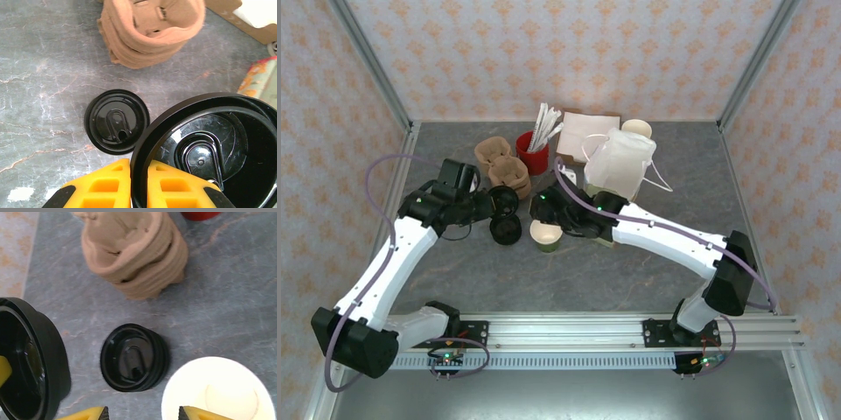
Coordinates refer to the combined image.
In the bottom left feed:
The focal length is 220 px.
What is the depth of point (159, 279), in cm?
26.9
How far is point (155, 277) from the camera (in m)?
0.263
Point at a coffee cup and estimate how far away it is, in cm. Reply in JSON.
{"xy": [218, 397], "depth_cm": 27.4}
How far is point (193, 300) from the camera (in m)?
0.317
